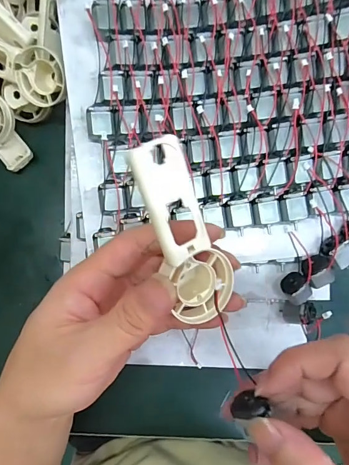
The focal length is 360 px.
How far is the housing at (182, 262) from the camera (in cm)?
17.3
